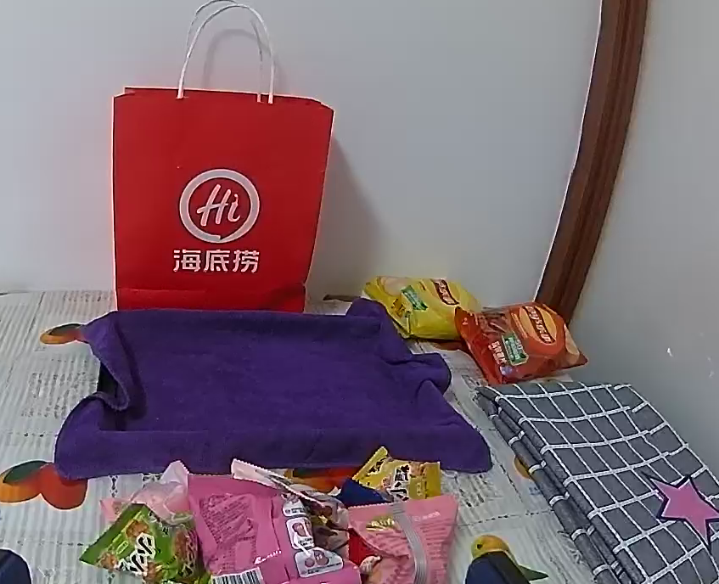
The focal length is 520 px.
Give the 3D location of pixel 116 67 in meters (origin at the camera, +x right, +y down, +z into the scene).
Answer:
(-0.268, -0.286, 0.539)

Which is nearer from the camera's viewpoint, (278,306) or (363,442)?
(363,442)

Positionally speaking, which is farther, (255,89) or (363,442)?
(255,89)

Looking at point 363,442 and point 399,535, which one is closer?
point 399,535

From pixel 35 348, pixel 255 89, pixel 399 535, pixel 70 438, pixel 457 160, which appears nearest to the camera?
pixel 399 535

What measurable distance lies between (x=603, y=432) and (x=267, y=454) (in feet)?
1.324

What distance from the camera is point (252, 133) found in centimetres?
51.7

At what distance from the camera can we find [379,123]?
688mm

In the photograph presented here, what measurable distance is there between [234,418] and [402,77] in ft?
1.627

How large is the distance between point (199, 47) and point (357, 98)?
0.212 metres

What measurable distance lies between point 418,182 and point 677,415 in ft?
1.669

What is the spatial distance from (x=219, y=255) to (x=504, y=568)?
0.514m

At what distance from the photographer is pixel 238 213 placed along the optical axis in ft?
1.803

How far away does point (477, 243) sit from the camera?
2.712 ft

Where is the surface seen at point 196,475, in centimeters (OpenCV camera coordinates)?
(-12.0, 13.5, 35.5)

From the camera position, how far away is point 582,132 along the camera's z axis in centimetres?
79.9

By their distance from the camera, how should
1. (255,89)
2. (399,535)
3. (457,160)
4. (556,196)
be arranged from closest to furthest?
1. (399,535)
2. (255,89)
3. (457,160)
4. (556,196)

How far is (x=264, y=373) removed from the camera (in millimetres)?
540

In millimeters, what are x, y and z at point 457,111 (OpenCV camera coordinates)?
(149, -263, 717)

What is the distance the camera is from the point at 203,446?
15.12 inches

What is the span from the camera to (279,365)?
21.96 inches

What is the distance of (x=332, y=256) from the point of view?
0.750m

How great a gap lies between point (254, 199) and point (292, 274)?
10.6 centimetres
